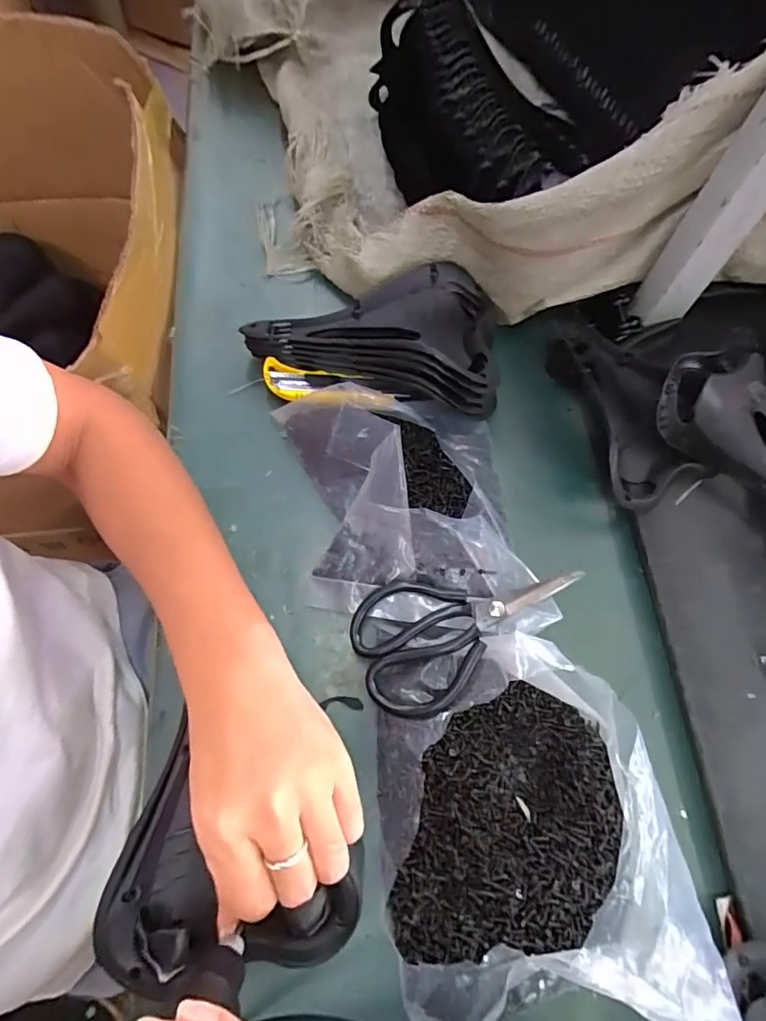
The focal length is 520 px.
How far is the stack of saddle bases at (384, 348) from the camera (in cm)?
50.6
